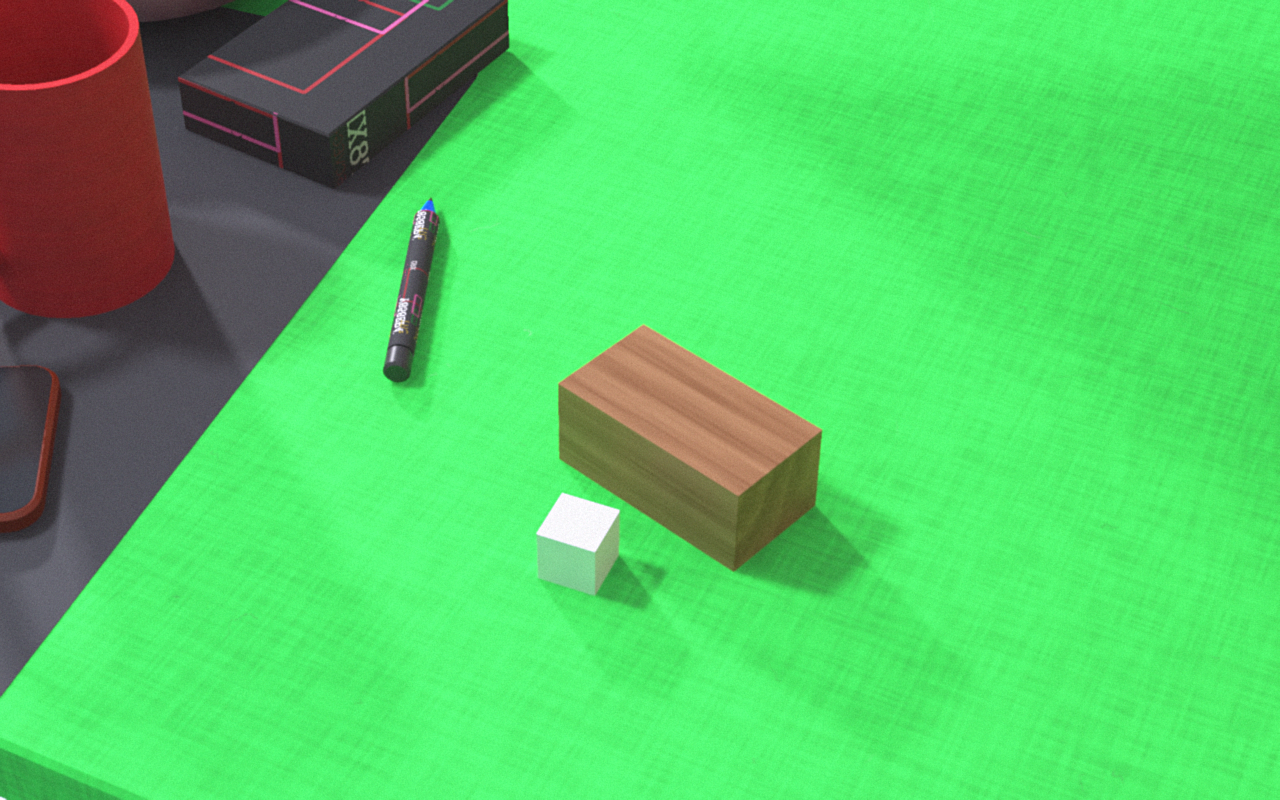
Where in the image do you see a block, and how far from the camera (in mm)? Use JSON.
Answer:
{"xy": [689, 445], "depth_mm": 668}

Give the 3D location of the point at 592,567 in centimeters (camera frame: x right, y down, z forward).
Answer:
(-1.4, 5.1, 65.7)

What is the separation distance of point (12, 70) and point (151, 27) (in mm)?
148

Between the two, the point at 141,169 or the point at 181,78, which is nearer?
the point at 141,169

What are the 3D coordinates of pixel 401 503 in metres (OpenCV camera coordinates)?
(-0.076, 0.033, 0.694)

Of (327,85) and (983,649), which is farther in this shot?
(327,85)

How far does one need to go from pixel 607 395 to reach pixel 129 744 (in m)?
0.180

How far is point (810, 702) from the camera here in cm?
63.4

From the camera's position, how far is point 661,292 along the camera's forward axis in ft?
2.546

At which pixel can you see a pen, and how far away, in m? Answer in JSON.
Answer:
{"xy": [411, 295], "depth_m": 0.758}

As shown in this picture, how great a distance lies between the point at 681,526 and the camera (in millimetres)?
681

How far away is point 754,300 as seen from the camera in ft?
2.538

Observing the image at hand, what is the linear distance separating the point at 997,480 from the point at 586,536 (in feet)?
0.466

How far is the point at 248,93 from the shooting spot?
2.694 ft

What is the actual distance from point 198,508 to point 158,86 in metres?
0.245

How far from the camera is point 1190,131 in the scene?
33.73 inches

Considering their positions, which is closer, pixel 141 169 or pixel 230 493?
pixel 230 493

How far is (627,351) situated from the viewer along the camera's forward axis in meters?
0.701

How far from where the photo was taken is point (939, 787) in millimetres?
612
